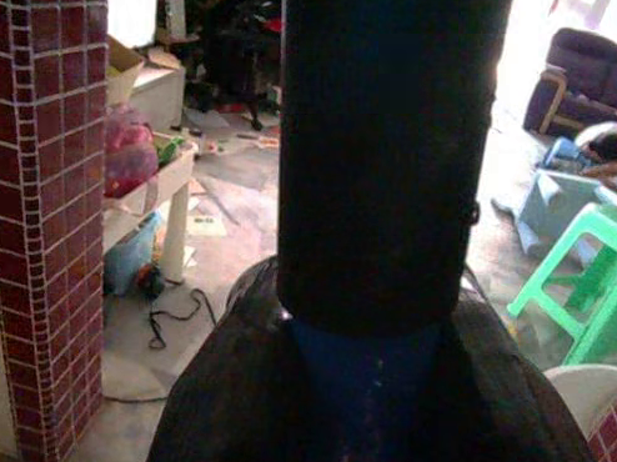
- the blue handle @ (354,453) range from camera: 7.2 centimetres
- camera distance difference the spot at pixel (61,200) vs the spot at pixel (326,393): 58.2 centimetres
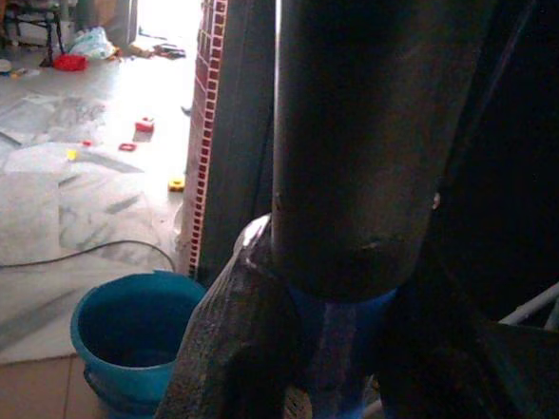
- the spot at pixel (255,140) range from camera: 78.3 centimetres
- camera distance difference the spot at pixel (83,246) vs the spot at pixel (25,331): 29.9 centimetres
